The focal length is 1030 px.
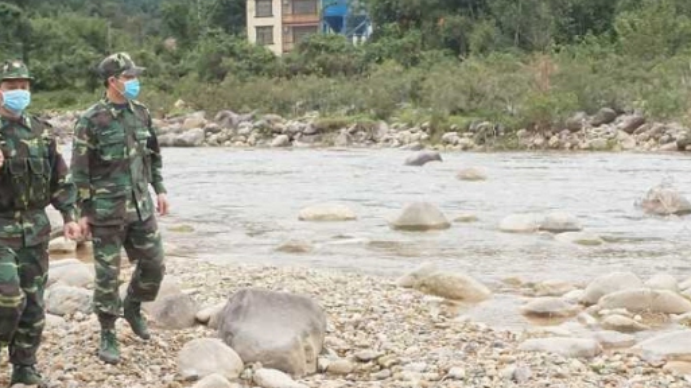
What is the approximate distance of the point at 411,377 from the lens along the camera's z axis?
19.5ft

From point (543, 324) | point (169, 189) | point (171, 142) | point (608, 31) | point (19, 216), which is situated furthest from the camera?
point (608, 31)

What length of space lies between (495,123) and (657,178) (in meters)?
8.88

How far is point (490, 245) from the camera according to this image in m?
11.8

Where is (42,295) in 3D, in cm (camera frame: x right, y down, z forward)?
(-158, 53, 543)

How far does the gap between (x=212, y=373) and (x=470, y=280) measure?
3.66 metres

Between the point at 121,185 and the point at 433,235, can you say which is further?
the point at 433,235

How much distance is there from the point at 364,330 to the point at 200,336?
1104 millimetres

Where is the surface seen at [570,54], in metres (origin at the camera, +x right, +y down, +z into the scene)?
(7.66, -4.75, 35.06)

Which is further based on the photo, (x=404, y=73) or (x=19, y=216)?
(x=404, y=73)

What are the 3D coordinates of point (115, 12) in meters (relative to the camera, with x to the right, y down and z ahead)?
(-15.43, -12.13, 68.83)

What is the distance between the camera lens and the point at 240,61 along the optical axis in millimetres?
42016

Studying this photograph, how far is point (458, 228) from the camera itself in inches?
518

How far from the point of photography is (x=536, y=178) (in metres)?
18.7

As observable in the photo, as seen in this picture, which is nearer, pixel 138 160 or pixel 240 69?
pixel 138 160

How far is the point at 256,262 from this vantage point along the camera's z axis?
35.6ft

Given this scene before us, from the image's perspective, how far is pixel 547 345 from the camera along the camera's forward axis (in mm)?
6593

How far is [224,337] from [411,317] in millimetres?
1705

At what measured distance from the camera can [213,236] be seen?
13.2 metres

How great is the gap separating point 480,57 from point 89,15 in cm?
3491

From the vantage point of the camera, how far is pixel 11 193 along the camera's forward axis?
5249 mm

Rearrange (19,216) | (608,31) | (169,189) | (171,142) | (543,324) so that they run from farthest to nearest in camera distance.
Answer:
(608,31)
(171,142)
(169,189)
(543,324)
(19,216)

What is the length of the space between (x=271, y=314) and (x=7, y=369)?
1551 millimetres
